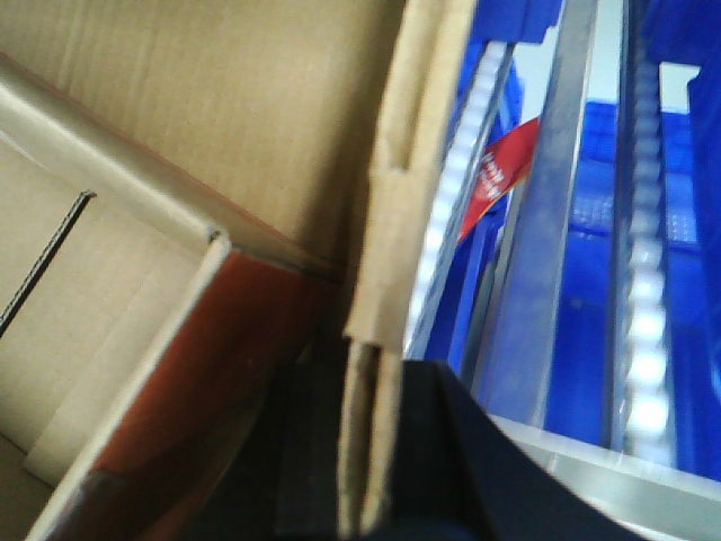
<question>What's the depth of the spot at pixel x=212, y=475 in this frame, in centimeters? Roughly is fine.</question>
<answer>It's 16 centimeters away.</answer>
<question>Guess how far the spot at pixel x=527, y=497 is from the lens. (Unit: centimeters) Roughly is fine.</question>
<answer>Its depth is about 7 centimeters.</answer>
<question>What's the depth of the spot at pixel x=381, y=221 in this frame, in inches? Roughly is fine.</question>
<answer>The depth is 3 inches.</answer>
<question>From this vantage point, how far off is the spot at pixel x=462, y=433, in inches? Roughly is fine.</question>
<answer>It's 3 inches away.</answer>
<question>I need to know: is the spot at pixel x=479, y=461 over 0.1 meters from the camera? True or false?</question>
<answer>false</answer>
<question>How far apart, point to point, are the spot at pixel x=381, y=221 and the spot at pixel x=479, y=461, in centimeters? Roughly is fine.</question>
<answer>~4 centimeters</answer>
